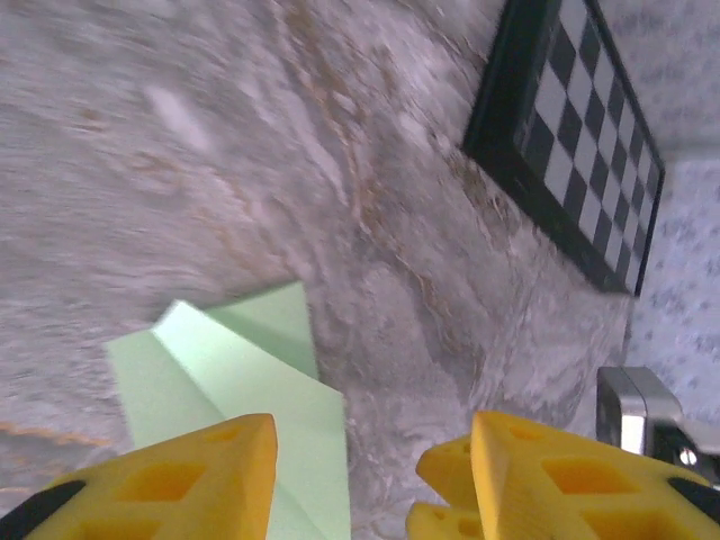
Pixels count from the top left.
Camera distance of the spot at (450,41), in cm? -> The camera is 31.0 cm from the spot at (450,41).
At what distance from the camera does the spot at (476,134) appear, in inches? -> Looks like 12.9 in.
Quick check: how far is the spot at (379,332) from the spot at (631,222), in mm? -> Best guess: 369 mm.
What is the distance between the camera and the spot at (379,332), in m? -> It's roughly 0.287 m from the lens.
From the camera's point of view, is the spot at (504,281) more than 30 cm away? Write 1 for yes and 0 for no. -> 1
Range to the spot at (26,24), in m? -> 0.152 m, roughly.
